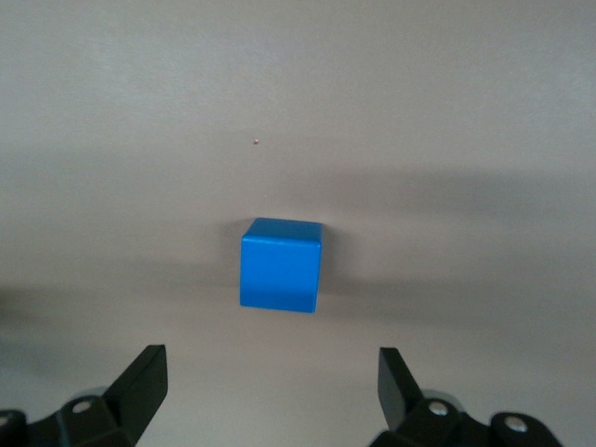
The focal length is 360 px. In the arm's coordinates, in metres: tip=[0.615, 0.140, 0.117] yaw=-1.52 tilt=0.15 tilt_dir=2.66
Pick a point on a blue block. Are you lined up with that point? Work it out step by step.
Blue block: at (280, 264)
Going straight down, the gripper lands at: (290, 291)
Error right in the image ≈ -0.005 m
Error up in the image ≈ 0.018 m
Image right, in the arm's axes = (cos(yaw), sin(yaw)) = (cos(-1.52), sin(-1.52)) = (0.051, -0.999)
Image up, in the arm's axes = (-sin(yaw), cos(yaw)) = (0.999, 0.051)
Move = error right × image right + error up × image up = -0.005 × (0.051, -0.999) + 0.018 × (0.999, 0.051) = (0.018, 0.006) m
Target = tip + move = (0.615, 0.140) + (0.018, 0.006) = (0.633, 0.146) m
Distance to move = √(0.018² + 0.006²) = 0.019 m
Lined up (within 0.02 m)? 0.019 < 0.02, so yes
